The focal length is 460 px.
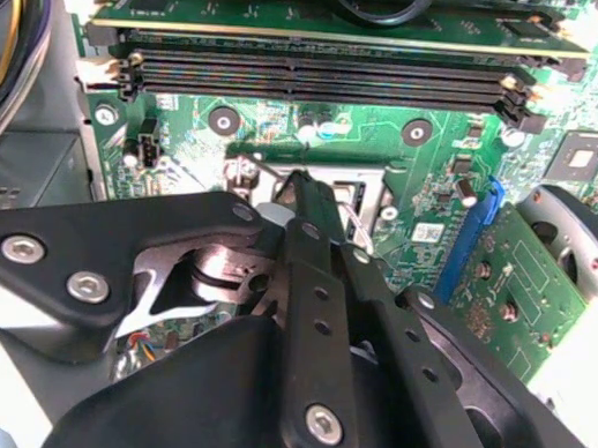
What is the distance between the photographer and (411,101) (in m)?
0.17

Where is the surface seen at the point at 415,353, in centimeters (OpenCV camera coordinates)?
(2.2, 2.5, 8.9)

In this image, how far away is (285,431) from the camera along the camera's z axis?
0.06m

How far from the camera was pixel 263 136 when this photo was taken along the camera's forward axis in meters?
0.18

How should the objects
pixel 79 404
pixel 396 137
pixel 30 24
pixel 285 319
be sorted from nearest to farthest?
pixel 79 404 < pixel 285 319 < pixel 30 24 < pixel 396 137

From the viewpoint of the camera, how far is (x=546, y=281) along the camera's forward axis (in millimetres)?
165

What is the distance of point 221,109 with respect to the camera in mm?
172

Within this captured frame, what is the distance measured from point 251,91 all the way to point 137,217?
0.09 m

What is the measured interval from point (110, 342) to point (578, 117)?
0.628 feet

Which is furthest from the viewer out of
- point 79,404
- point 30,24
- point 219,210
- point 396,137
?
point 396,137

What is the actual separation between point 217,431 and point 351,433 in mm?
19

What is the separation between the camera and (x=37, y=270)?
6.7 centimetres

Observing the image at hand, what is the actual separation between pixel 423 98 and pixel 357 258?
0.257 ft

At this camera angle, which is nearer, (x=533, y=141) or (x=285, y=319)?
(x=285, y=319)

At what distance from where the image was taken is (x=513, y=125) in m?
0.16

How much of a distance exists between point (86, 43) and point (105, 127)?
0.03m

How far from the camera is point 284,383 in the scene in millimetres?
68

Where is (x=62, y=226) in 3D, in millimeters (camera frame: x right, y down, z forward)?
(-41, 0, 77)

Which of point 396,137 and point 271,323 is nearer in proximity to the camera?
point 271,323

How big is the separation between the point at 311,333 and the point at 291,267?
0.02 m

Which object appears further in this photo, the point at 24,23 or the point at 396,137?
the point at 396,137

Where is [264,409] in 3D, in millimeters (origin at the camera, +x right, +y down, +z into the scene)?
(-5, 29, 70)

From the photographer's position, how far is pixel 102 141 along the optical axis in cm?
17.7
